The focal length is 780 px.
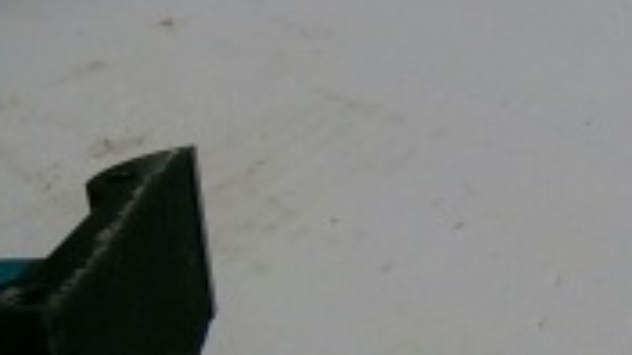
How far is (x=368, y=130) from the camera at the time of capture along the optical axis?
0.33 meters

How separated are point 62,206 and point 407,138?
0.13m

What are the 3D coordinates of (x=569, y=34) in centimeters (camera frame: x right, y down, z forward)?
(12.7, -7.2, 38.3)

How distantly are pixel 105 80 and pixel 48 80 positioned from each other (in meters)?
0.03

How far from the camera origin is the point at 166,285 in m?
0.10

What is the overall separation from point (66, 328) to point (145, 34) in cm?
36.0

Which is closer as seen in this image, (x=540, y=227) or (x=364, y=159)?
(x=540, y=227)

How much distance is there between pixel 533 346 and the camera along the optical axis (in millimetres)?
223

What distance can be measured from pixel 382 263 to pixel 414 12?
0.20 metres

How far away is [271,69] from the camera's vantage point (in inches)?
14.80

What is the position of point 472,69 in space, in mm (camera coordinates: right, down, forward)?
(73, -50, 361)

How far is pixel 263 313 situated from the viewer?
24.6 cm

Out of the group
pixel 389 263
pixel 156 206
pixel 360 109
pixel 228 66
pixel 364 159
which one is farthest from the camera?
pixel 228 66

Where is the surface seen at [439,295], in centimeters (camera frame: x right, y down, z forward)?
(4.0, 3.8, 24.4)

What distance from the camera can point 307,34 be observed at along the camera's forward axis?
40.4 cm

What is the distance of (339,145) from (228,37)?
117mm

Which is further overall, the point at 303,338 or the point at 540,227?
the point at 540,227

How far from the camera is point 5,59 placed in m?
0.41

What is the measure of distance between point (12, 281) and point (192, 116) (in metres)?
0.27

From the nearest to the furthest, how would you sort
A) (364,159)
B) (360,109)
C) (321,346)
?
(321,346) < (364,159) < (360,109)

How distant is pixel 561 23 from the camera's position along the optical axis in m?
0.39

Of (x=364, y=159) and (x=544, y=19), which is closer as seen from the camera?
(x=364, y=159)

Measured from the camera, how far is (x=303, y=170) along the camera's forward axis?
0.31m
